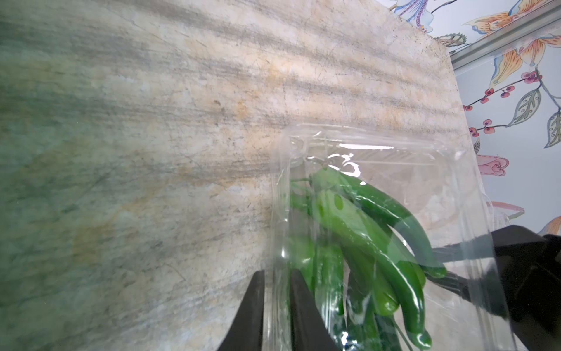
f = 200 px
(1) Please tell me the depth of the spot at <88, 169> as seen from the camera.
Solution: 9.9 cm
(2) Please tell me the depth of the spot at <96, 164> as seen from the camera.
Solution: 10.1 cm
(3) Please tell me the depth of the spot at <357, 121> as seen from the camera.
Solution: 22.5 cm
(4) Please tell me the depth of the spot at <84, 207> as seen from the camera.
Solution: 9.6 cm
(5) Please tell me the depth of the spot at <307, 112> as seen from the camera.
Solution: 18.6 cm
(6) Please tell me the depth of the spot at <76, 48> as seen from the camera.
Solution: 10.4 cm
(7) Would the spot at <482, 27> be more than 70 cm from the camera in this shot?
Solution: no
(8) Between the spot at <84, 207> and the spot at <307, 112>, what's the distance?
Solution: 16.7 cm
